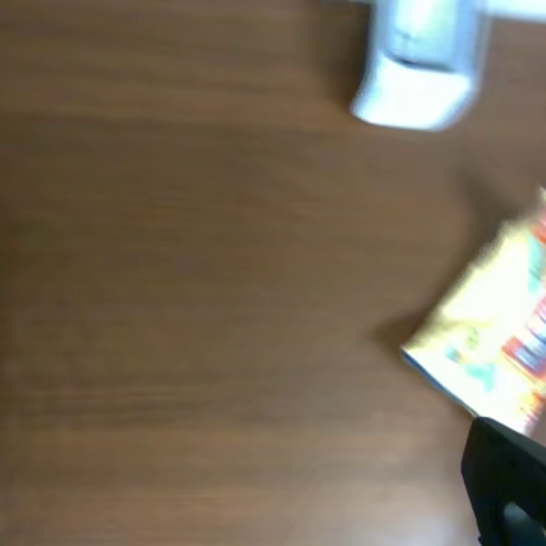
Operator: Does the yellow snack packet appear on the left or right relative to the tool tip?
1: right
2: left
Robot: 1
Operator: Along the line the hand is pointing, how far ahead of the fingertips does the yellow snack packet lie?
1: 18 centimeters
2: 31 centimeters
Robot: 2
